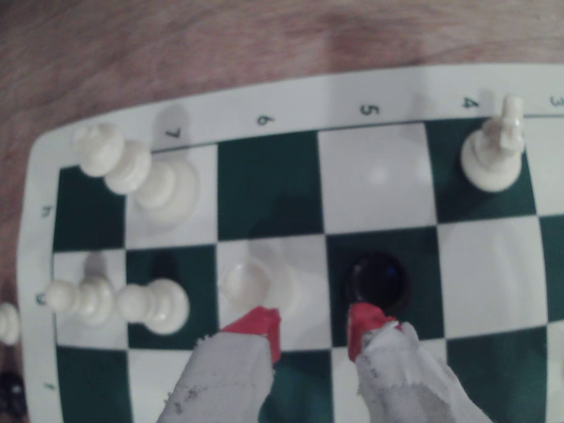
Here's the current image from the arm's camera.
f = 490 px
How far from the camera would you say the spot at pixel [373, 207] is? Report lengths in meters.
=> 0.161 meters
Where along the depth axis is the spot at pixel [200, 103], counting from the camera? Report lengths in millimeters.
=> 184 millimeters
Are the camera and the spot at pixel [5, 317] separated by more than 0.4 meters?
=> No
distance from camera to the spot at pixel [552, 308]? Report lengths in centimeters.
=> 14.0 centimeters
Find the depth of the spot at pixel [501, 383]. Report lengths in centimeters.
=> 13.8 centimeters
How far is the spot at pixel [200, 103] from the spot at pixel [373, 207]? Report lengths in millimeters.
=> 78 millimeters
